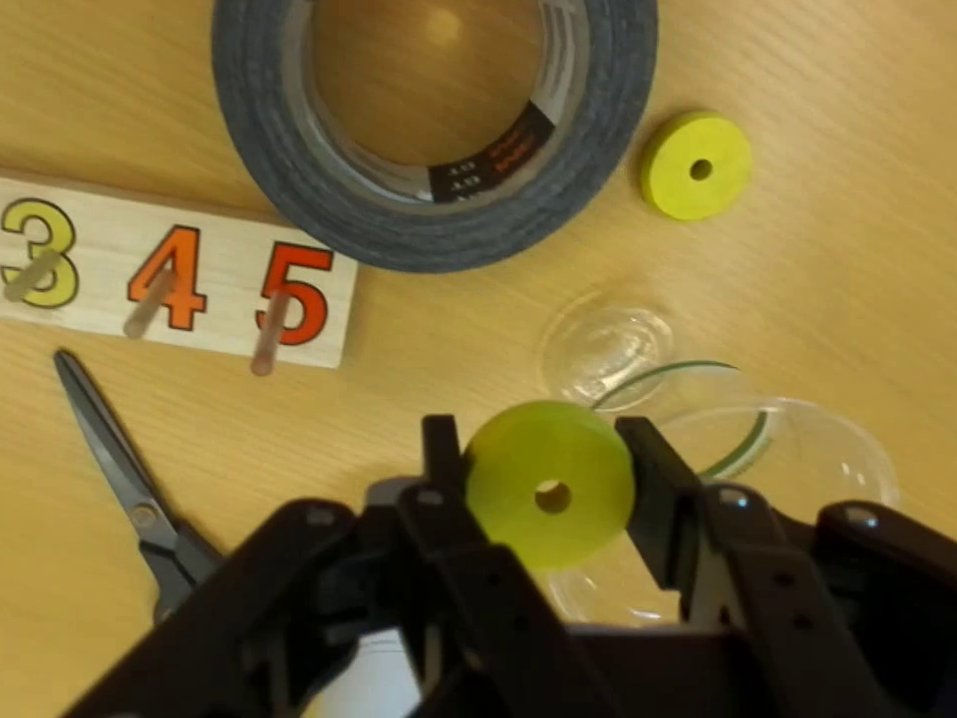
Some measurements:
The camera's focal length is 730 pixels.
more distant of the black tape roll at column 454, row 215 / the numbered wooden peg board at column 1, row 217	The numbered wooden peg board.
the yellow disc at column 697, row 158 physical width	3.7 centimeters.
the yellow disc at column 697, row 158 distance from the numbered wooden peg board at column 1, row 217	24.0 centimeters.
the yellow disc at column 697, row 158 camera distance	24.7 centimeters.
